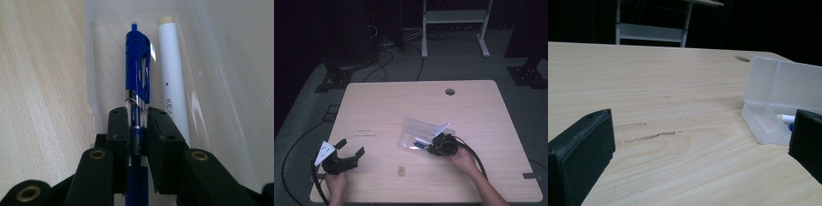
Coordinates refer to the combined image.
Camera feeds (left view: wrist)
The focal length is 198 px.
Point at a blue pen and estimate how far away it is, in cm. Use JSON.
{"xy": [138, 58], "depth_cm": 10.4}
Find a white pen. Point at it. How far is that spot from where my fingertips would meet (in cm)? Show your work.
Where the fingertips would meet: at (132, 123), depth ≈ 11.2 cm
White pen: at (171, 68), depth ≈ 11.9 cm
Ahead = object depth - fingertip depth = 11.9 - 11.2 = 0.7 cm
Right of the fingertips ≈ 2.5 cm
Down from the fingertips ≈ -3.3 cm
Distance = √(ahead² + right² + down²) = √(0.7² + 2.5² + (-3.3)²) = 4.2 cm
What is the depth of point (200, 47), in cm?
13.9
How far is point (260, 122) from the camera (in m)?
0.123
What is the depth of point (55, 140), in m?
0.118
